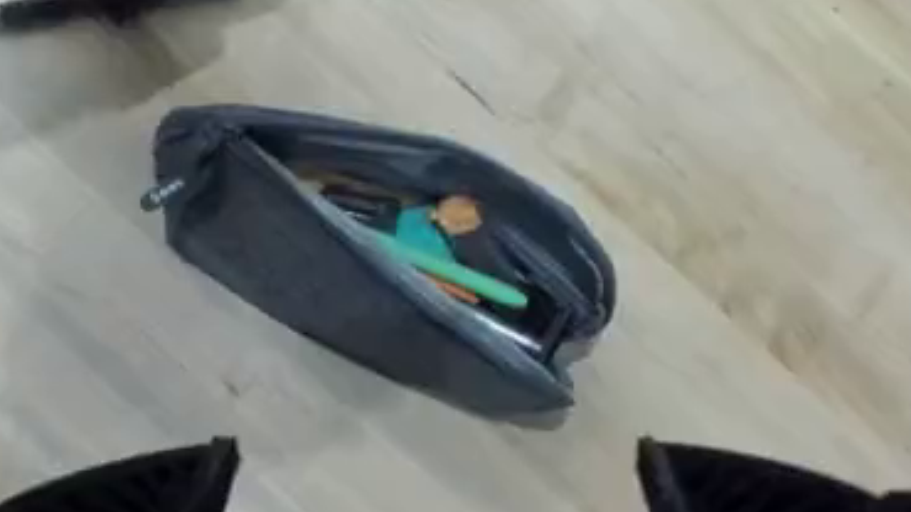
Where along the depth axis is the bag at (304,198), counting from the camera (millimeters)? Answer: 393 mm
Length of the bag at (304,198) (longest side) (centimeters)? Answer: 23.3 cm
